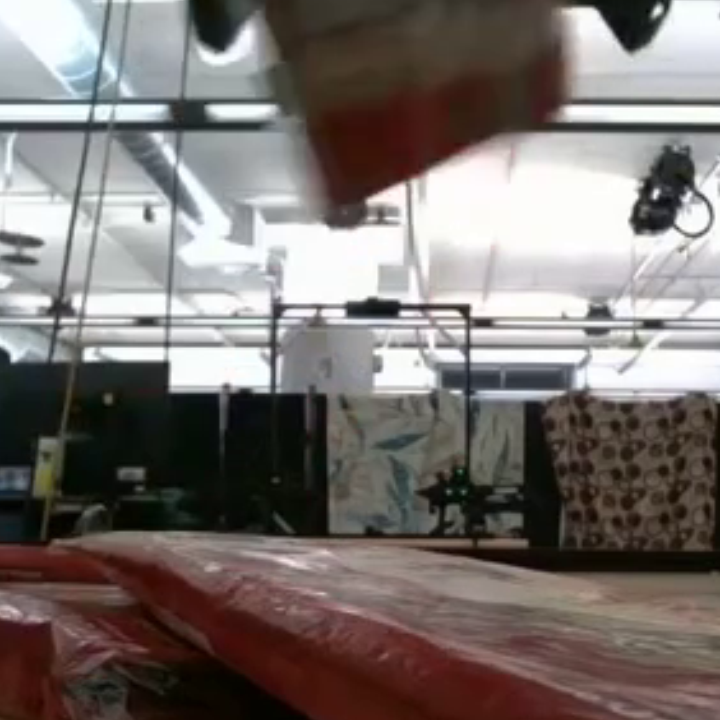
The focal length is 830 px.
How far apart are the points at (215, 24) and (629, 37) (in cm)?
23.7
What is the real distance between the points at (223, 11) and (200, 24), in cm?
1.7
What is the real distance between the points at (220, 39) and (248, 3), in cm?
2.9
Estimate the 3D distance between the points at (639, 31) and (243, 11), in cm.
22.0
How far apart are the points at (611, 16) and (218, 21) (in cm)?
23.5
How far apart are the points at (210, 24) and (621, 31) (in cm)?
24.2
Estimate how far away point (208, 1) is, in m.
0.382
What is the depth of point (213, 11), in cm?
38.6
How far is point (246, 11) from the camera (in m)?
0.412
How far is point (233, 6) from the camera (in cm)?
41.2
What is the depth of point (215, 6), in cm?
38.2
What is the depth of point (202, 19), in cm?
39.4
